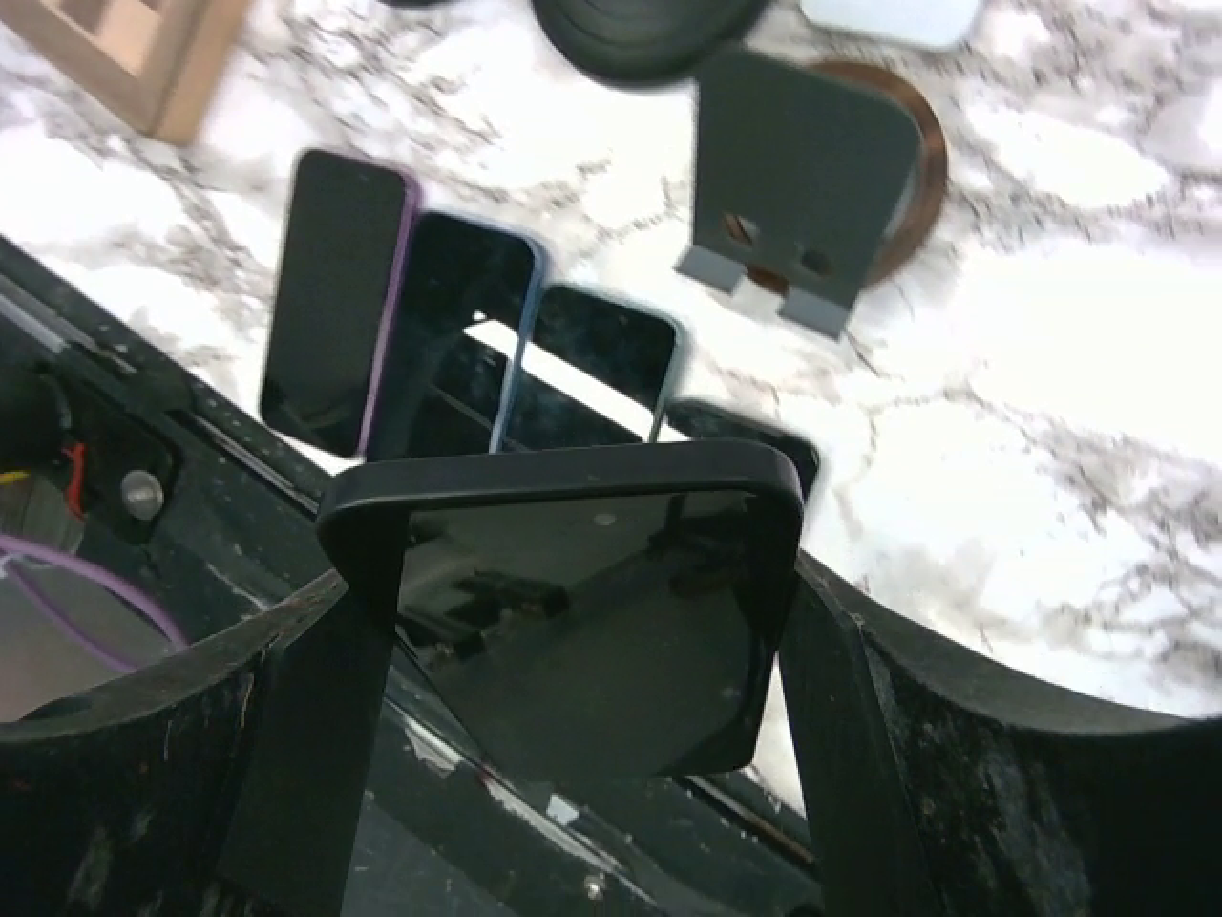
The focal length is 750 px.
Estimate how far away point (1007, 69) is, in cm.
28.0
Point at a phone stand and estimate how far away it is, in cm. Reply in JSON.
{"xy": [808, 153], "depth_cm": 22.2}
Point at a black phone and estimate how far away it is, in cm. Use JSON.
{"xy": [596, 597], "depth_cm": 12.1}
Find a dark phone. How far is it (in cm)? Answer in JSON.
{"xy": [600, 354], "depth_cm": 33.6}
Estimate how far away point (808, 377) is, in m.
0.319
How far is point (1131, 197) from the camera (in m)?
0.274
